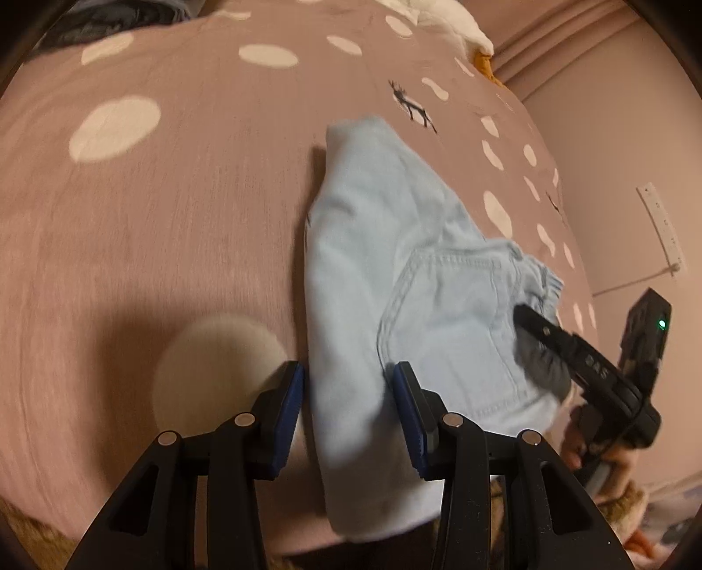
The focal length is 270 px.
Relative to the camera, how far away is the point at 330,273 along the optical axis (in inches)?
4.66

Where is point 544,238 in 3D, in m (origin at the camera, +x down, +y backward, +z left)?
(-0.114, -0.394, -0.357)

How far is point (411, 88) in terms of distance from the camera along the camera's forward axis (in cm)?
32.3

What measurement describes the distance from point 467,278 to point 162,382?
0.584 feet

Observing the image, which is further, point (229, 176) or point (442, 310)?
point (442, 310)

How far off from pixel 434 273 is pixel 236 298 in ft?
0.357

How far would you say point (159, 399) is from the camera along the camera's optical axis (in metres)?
0.082

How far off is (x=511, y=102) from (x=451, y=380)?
869 millimetres

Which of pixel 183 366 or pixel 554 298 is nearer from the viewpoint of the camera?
pixel 183 366

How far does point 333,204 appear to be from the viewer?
0.127 meters

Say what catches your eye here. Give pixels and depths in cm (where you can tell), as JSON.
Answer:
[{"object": "wall", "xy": [614, 153]}, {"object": "pink spotted bedspread", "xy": [175, 197], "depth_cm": 10.9}]

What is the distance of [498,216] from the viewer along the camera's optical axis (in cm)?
29.2

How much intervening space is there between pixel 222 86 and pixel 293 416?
232 mm

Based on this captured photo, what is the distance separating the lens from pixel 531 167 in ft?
1.822

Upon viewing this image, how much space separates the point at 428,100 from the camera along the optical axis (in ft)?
1.102

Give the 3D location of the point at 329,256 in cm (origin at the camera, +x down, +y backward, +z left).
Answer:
(-2.0, -12.0, 0.9)

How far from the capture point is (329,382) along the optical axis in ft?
0.350

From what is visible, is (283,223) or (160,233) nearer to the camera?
(160,233)
